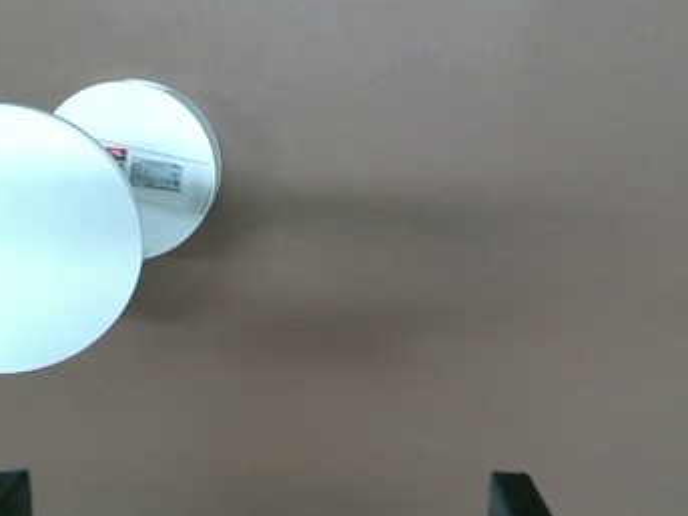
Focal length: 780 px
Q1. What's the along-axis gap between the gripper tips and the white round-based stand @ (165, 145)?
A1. 346 mm

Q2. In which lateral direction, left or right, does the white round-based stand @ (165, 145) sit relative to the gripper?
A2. Left

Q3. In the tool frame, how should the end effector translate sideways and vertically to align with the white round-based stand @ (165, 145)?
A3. 85 mm to the left, then 64 mm up

